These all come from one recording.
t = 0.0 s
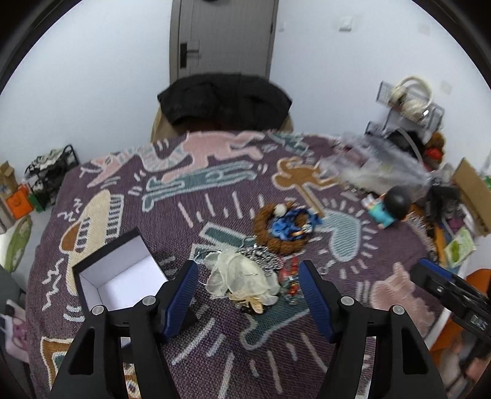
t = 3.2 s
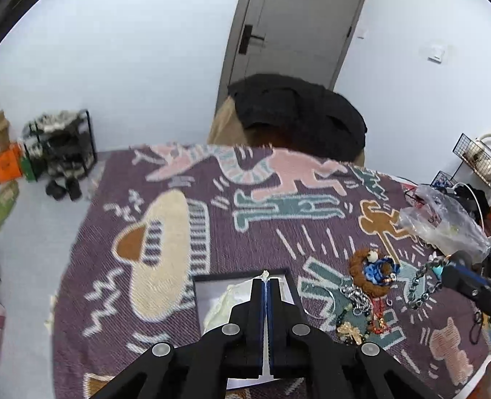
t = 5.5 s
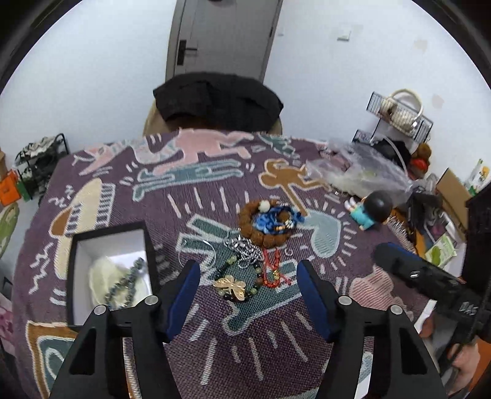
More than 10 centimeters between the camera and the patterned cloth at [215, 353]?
Yes.
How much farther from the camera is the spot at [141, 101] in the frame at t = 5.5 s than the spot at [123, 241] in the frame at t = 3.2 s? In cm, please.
91.8 centimeters.
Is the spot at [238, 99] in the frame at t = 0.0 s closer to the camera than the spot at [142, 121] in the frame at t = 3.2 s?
Yes.
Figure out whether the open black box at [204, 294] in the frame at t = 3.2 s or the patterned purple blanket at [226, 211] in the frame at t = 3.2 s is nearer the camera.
The open black box.
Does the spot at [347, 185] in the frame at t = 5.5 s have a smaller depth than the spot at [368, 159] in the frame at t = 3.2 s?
Yes.
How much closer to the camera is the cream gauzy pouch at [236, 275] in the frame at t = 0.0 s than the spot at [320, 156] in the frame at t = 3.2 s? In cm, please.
46.1 centimeters.
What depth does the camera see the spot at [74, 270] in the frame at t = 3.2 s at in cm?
21.9 centimeters.
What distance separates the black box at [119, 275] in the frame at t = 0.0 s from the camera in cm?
19.9 centimeters.
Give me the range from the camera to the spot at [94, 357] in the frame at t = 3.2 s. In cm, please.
15.5 centimeters.
